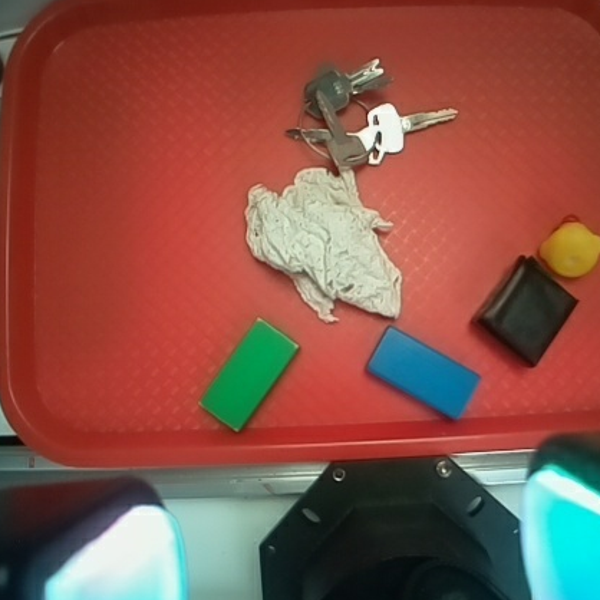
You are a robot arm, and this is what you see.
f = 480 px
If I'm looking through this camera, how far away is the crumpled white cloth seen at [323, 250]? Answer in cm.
Depth: 27.3 centimeters.
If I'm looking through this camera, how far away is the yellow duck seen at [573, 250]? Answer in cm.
Depth: 27.6 centimeters.
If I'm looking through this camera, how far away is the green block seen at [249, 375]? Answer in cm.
Depth: 27.1 centimeters.
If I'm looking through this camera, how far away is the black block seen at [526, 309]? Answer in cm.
Depth: 27.1 centimeters.
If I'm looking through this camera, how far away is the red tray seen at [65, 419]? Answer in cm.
Depth: 28.1 centimeters.
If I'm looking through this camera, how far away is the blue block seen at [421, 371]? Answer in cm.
Depth: 27.3 centimeters.
